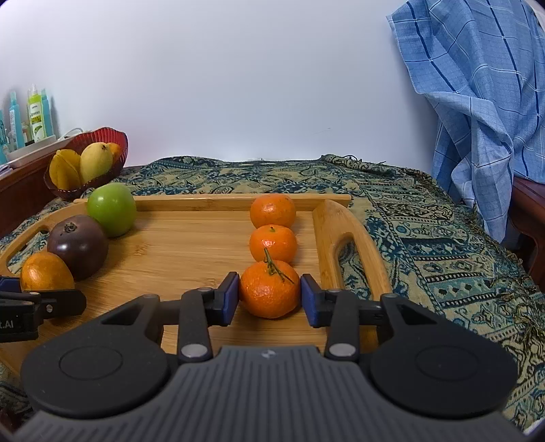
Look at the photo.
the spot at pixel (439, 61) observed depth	16.5 inches
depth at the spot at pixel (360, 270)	7.9 inches
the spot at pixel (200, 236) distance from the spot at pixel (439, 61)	25.3 inches
